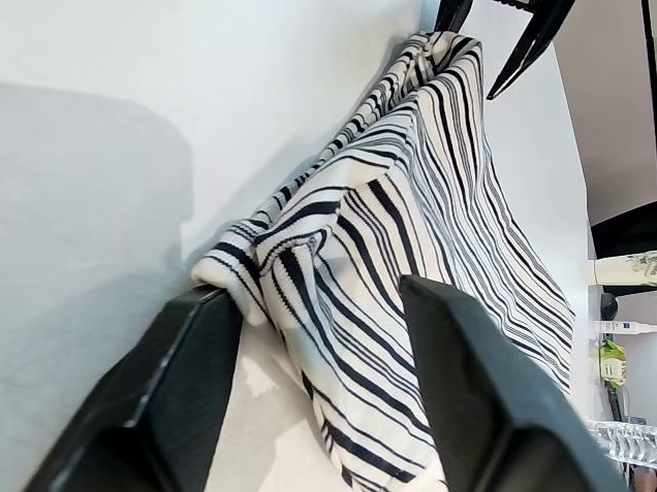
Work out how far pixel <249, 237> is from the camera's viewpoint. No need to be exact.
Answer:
9 centimeters
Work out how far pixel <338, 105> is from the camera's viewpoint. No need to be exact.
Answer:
15 centimeters
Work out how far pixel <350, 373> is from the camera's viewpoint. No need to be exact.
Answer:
12 centimeters
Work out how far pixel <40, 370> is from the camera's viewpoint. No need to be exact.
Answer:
7 centimeters
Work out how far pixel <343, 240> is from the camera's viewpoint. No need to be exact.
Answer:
13 centimeters
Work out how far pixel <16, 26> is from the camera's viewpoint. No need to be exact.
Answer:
7 centimeters
